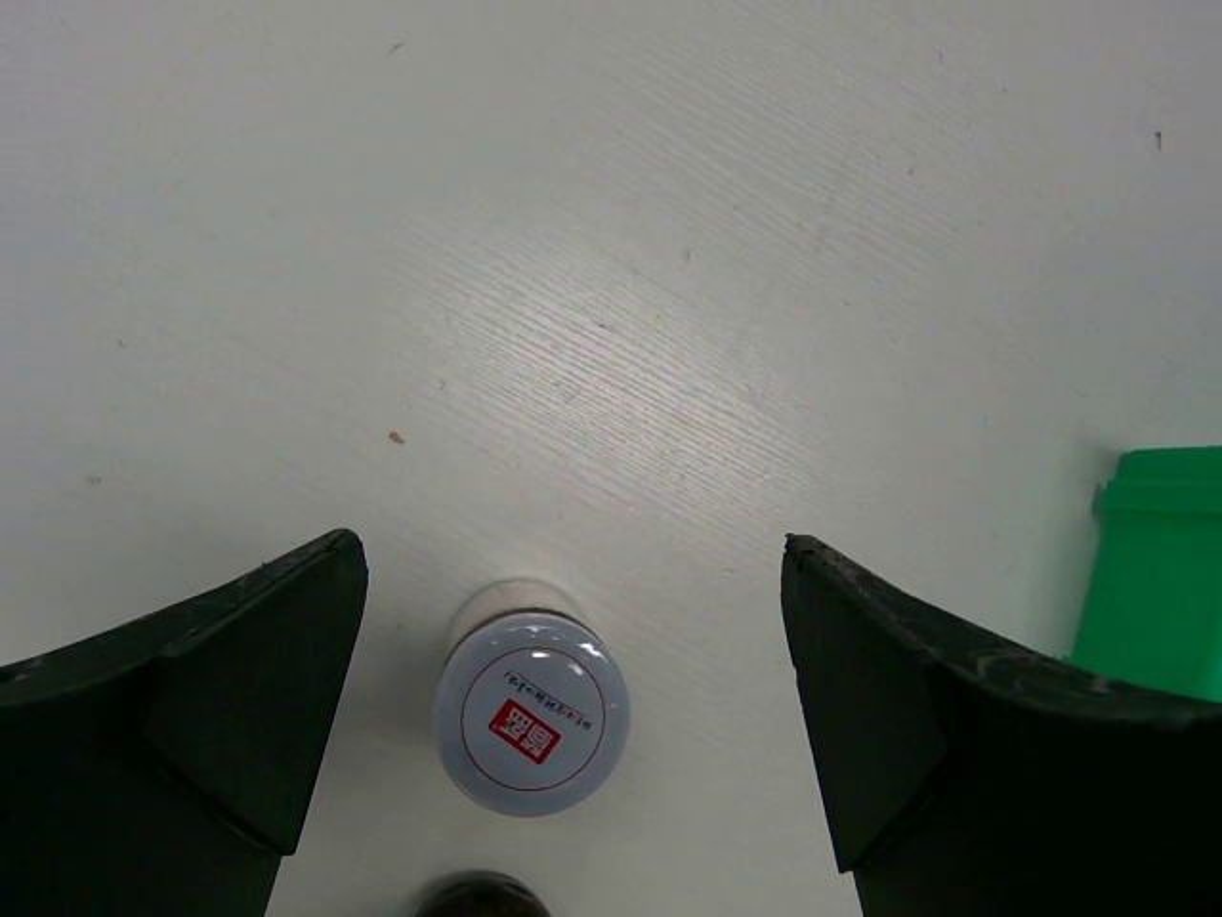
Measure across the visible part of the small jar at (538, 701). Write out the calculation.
Real span ≈ 5.9 cm
Endpoints: (442, 678), (627, 724)
Apparent span = √((627 - 442)² + (724 - 678)²) = 191 px
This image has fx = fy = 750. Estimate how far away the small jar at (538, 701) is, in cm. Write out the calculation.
Depth = focal length · real span / apparent span = 750 · 5.9 / 191 = 23.2 cm
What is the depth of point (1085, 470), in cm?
36.9
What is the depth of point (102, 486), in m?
0.299
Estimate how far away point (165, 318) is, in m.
0.304
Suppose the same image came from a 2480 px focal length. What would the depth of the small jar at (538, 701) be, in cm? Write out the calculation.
Depth = focal length · real span / apparent span = 2480 · 5.9 / 191 = 76.6 cm
